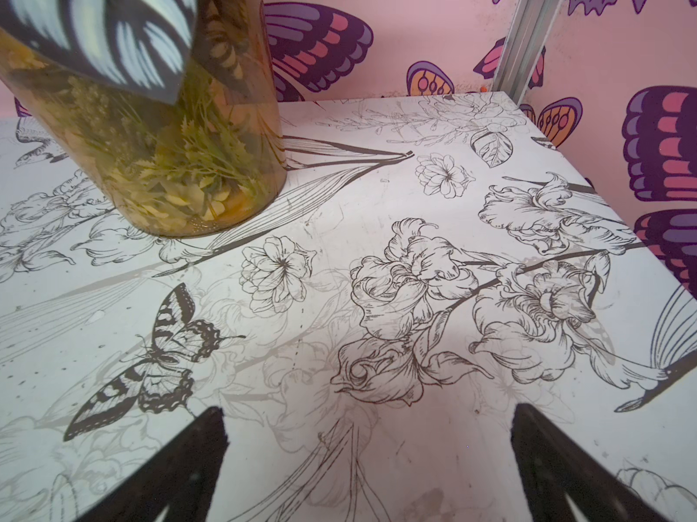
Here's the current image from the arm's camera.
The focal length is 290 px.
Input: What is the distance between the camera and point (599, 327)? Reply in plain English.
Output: It's roughly 18.5 cm from the lens.
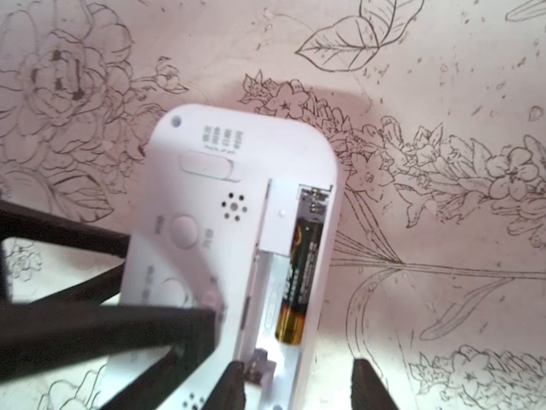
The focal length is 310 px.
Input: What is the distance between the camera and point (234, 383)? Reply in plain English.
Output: It's roughly 8.5 cm from the lens.
